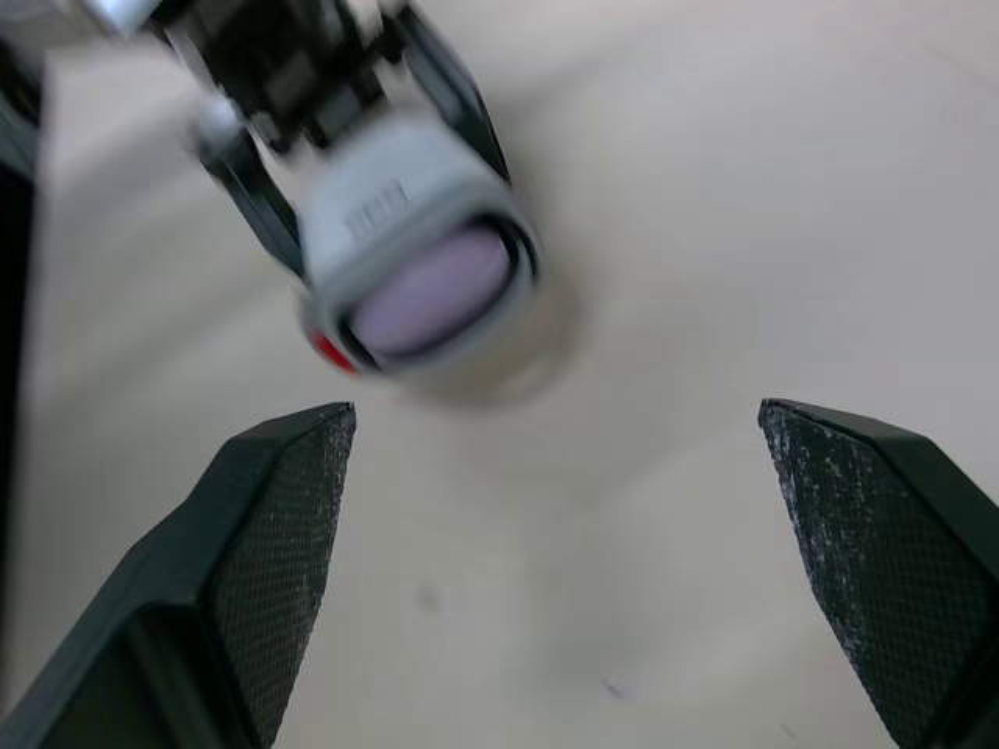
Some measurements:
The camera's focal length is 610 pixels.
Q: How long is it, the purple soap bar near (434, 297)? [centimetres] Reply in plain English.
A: 4.8 cm, roughly.
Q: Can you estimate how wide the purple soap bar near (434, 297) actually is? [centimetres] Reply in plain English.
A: Looks like 2.4 cm.
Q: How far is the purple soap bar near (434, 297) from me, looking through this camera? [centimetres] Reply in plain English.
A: It's roughly 16.9 cm from the lens.
